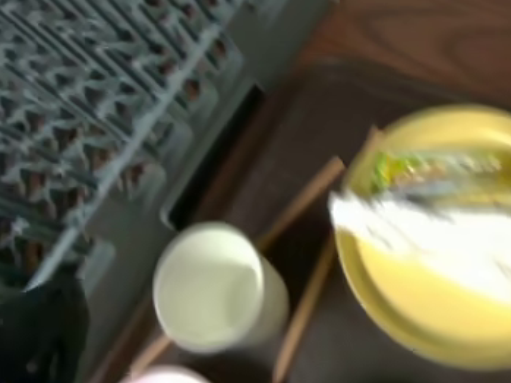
you're the gripper. is the yellow plate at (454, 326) less than 10 cm from your fingertips?
a: No b: Yes
Answer: a
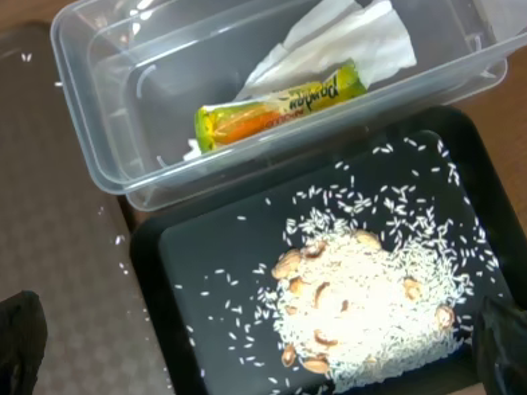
you're the gripper. is the black tray at (196, 241) less than 10 cm from your fingertips?
a: Yes b: No
Answer: b
